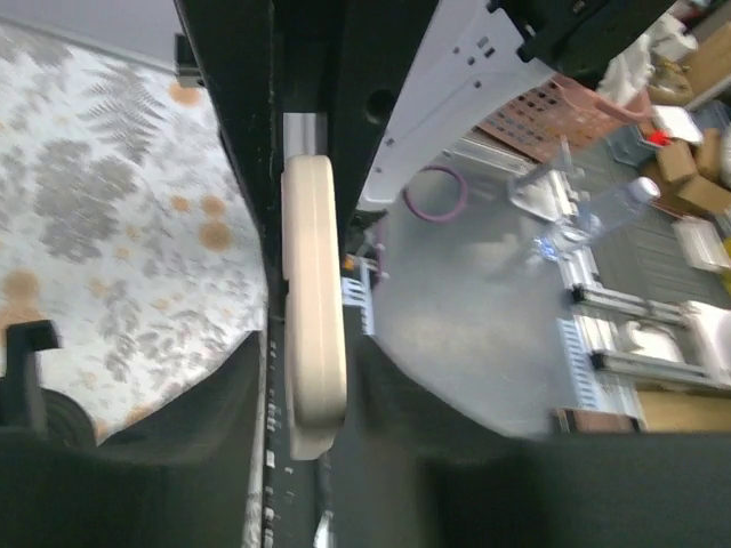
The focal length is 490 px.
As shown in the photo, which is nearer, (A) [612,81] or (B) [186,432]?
(B) [186,432]

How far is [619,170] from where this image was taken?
290.5 centimetres

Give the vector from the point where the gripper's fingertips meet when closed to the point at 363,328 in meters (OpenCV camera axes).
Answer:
(0.013, 0.045, 0.447)

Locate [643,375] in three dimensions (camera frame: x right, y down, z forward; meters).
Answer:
(0.432, 0.158, 0.803)

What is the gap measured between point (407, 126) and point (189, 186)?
286 mm

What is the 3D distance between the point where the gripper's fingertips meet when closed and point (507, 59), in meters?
0.307

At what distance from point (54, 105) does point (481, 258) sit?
60.2cm

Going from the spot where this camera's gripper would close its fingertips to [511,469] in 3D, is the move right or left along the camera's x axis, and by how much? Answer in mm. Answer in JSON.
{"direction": "right", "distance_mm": 29}

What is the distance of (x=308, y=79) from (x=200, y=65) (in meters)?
0.031

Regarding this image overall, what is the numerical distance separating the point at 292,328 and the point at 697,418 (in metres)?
0.973

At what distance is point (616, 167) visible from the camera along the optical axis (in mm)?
2903

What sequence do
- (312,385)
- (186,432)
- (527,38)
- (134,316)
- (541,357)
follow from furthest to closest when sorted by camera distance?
1. (541,357)
2. (134,316)
3. (527,38)
4. (312,385)
5. (186,432)

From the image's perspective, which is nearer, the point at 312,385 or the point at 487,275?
the point at 312,385

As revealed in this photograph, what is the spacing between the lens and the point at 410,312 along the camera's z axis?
64.5cm

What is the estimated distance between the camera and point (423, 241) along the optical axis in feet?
2.352

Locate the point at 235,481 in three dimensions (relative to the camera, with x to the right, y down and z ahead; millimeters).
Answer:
(-29, 46, 106)

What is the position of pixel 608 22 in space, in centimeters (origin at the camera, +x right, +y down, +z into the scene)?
(15.7, -16.4, 33.4)

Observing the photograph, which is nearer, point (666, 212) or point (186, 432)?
point (186, 432)

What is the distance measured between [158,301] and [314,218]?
0.418m

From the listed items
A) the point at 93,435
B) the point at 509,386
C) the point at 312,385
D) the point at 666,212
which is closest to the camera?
the point at 312,385

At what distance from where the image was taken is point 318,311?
0.378ft

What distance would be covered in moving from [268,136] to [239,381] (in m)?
0.066

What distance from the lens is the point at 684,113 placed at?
3384mm

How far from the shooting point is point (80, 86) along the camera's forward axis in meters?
0.555

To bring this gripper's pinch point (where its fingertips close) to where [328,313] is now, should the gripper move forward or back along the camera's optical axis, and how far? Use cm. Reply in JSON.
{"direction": "back", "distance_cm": 3.3}

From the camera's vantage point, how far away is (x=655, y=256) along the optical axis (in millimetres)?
2739

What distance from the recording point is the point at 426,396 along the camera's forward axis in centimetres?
9.5
